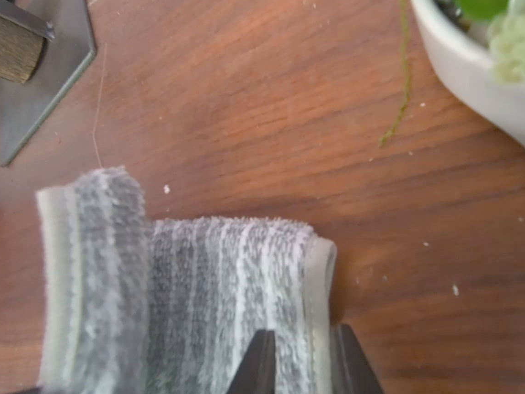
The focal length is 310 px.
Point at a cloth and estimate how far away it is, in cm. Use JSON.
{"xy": [174, 305], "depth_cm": 12.9}
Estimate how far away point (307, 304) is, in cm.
10.8
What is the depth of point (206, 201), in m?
0.160
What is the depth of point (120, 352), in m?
0.086
